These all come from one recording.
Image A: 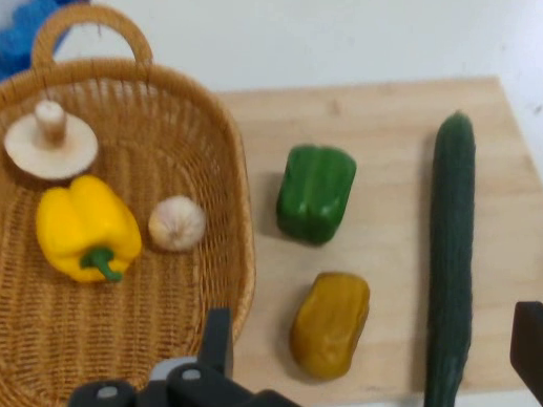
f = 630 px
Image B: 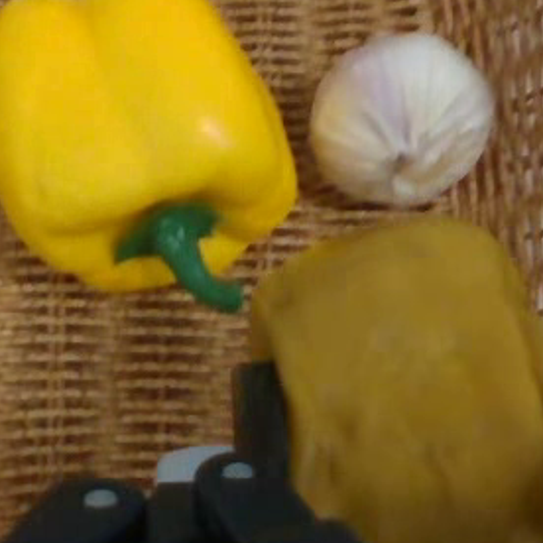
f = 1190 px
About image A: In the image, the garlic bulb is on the left.
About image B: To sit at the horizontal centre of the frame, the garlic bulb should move left.
